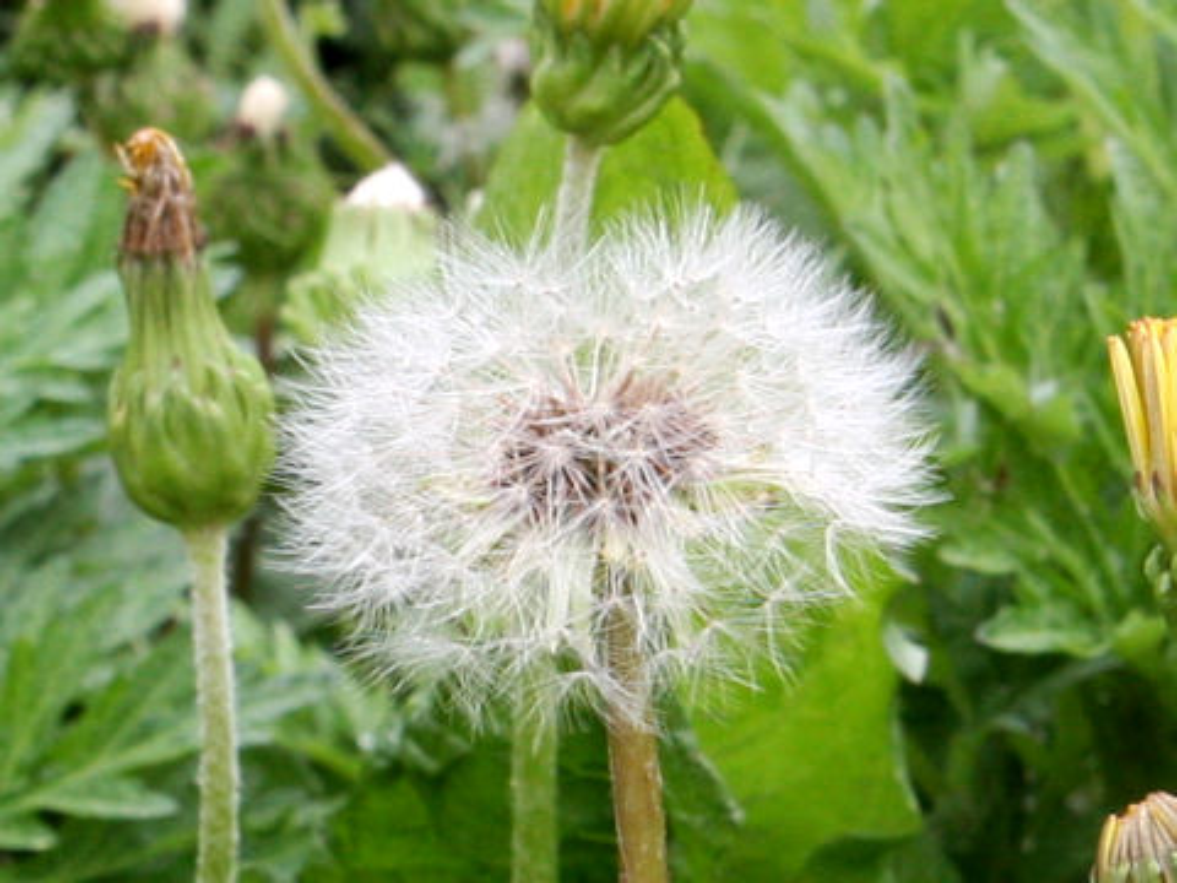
In real life, the dandelion bud seen at (182, 361) is about twenty-eight millimetres long.
The camera is separated from the dandelion seed by two hundred thirteen millimetres.
The distance from the camera to the dandelion bud seen at (182, 361) is two hundred twenty-five millimetres.
